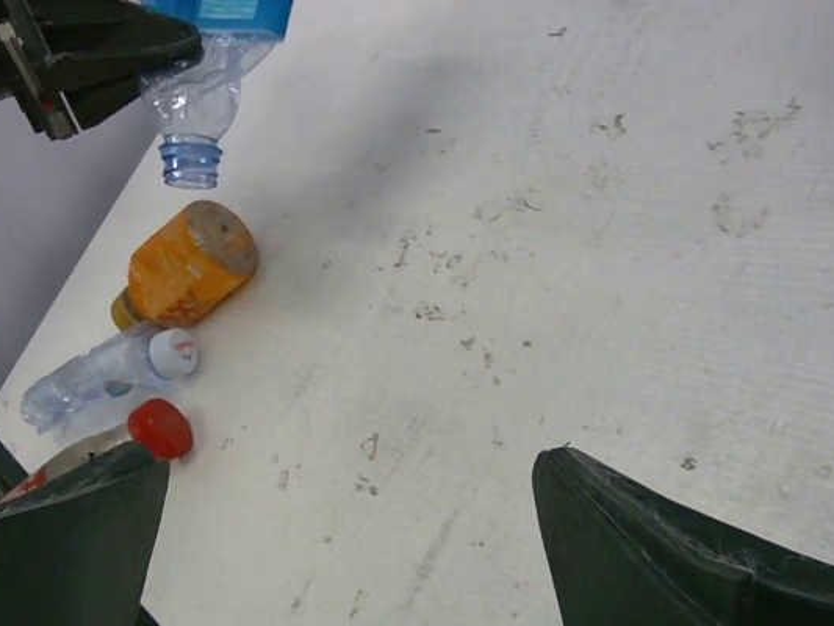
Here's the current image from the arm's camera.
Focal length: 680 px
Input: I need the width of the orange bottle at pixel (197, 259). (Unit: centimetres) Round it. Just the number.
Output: 6
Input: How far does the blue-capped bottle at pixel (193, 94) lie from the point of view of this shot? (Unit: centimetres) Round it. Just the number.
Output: 36
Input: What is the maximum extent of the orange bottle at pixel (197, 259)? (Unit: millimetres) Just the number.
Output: 121
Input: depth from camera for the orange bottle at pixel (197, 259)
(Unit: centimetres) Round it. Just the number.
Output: 45
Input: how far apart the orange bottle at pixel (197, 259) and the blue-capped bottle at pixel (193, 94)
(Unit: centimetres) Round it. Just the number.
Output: 12
